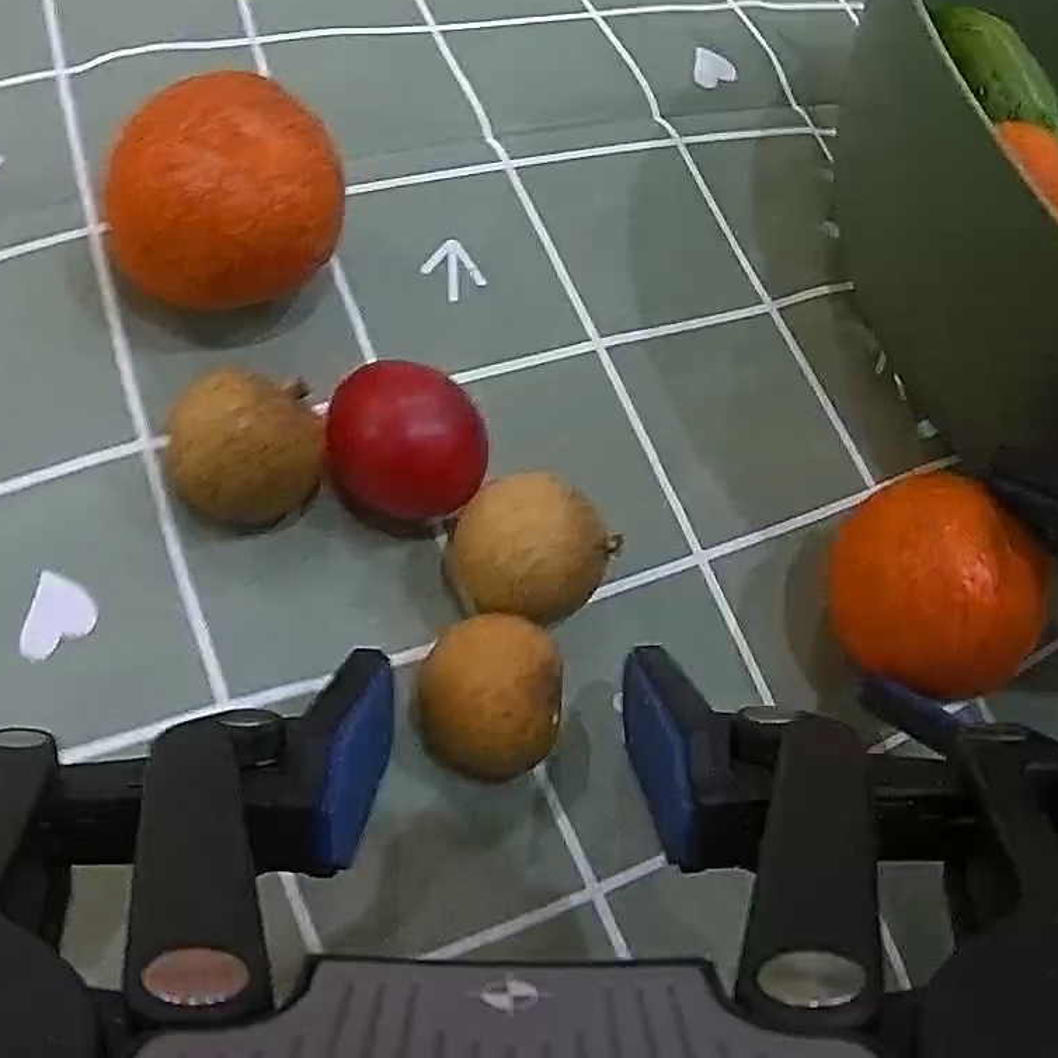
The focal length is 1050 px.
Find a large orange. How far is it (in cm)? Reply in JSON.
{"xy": [225, 180], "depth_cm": 17.2}
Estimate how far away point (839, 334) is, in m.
0.242
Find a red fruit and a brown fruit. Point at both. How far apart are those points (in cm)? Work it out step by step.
Red fruit: pixel (404, 432), depth ~ 17.4 cm
Brown fruit: pixel (240, 432), depth ~ 16.6 cm
Difference across the image ~ 2.6 cm
Depth difference = 17.4 - 16.6 = 0.8 cm
Distance = sqrt(difference across the image**2 + depth difference**2) = sqrt(2.6**2 + 0.8**2) = 2.7 cm
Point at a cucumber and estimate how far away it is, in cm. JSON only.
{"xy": [989, 52], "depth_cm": 23.5}
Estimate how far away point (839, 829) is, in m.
0.078
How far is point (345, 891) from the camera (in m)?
0.155
